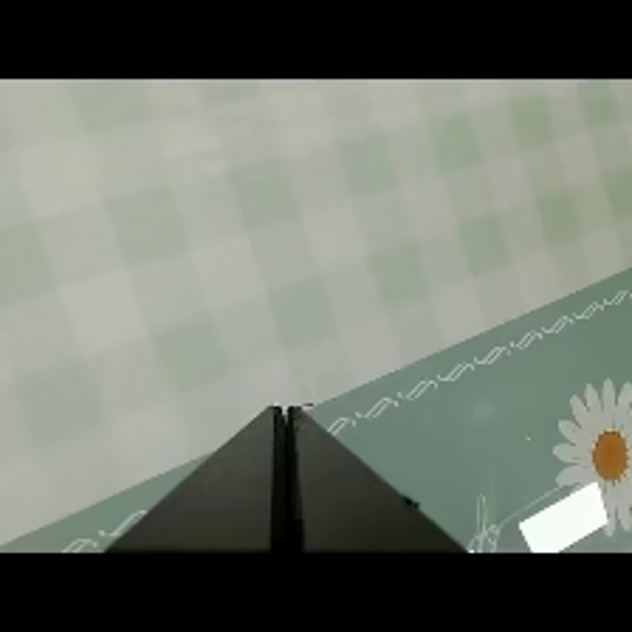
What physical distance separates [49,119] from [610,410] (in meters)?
0.456

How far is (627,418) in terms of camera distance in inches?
21.43

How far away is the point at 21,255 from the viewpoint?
36.0 cm

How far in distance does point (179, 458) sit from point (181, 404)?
1.21 inches

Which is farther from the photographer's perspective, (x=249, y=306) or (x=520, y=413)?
(x=520, y=413)

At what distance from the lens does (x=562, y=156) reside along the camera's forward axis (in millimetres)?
528

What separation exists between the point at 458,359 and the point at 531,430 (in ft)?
0.276

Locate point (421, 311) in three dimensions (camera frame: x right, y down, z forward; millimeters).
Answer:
(87, -10, 465)

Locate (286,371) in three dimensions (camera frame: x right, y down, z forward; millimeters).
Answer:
(-5, 27, 421)

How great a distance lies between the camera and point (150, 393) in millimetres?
384

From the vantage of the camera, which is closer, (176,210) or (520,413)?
(176,210)

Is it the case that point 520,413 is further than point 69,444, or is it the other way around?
point 520,413

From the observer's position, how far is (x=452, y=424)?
0.471m

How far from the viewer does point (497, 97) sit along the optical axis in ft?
1.653

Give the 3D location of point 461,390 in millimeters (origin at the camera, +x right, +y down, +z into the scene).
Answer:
(117, 45, 476)

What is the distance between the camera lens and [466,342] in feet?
1.576

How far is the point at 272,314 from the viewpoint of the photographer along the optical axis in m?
0.419

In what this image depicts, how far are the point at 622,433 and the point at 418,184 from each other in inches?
10.37

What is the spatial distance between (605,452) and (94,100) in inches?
17.64

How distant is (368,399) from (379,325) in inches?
1.94

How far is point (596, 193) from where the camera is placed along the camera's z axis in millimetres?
542
